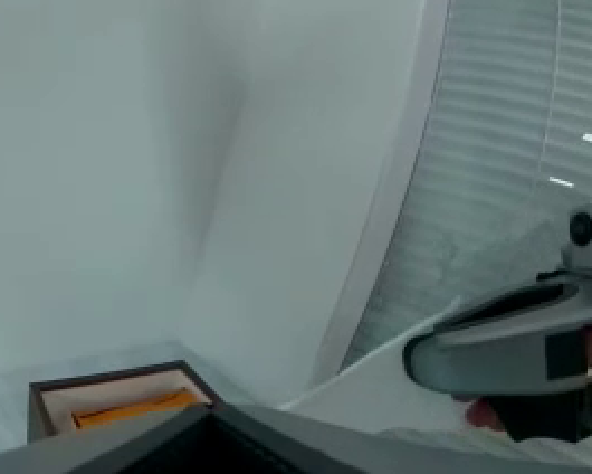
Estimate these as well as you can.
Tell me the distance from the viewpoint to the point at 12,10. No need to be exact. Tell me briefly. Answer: Estimated at 242 millimetres.
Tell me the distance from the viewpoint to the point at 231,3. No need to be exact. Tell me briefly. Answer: Estimated at 498 millimetres.
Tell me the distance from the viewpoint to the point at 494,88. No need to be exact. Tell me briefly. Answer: Estimated at 430 millimetres.
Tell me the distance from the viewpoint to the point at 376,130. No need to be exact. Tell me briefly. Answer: Estimated at 486 millimetres.
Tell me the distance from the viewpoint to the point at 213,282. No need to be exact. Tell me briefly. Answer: Estimated at 604 millimetres.
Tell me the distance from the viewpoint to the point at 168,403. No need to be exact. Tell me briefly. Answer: Estimated at 353 millimetres.
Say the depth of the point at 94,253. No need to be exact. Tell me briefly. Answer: Its depth is about 428 millimetres.
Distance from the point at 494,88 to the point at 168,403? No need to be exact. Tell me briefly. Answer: Looks like 586 millimetres.
